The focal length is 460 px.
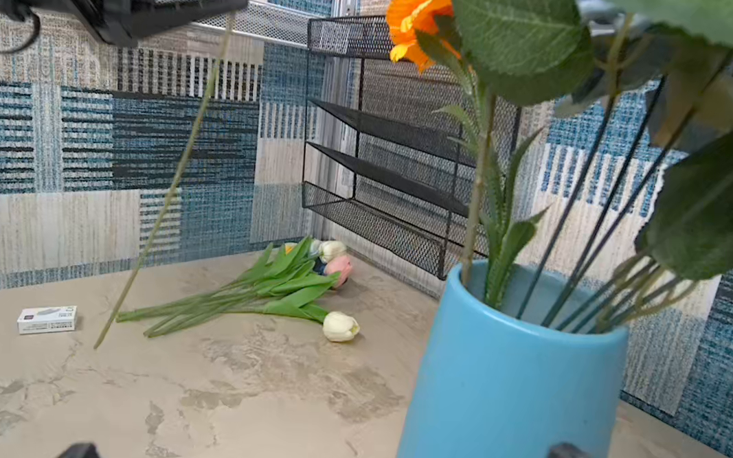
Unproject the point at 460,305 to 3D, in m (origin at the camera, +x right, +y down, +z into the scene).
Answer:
(0.037, 0.029, 0.195)

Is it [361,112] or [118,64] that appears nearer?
[118,64]

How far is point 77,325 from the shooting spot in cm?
51.9

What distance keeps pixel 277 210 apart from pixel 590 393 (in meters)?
0.781

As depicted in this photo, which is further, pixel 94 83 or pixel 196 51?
pixel 196 51

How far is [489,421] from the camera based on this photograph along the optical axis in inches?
7.30

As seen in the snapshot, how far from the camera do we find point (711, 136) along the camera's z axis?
0.613 ft

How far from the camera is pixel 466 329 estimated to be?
0.626 feet

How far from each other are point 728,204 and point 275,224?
2.662 feet

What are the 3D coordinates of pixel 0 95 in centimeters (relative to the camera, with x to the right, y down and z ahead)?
(-48.7, -16.7, 56.5)

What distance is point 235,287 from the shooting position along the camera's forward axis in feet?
2.163

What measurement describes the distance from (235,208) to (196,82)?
22.4cm

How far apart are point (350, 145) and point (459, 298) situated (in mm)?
721

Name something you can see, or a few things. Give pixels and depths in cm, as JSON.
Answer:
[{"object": "small white box", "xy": [47, 321], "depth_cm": 49.8}, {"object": "vase", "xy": [492, 448], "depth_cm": 18.7}]

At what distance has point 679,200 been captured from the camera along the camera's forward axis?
17.6cm

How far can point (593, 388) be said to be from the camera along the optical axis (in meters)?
0.181

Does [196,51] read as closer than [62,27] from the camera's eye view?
No

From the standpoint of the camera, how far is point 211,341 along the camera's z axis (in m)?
0.534
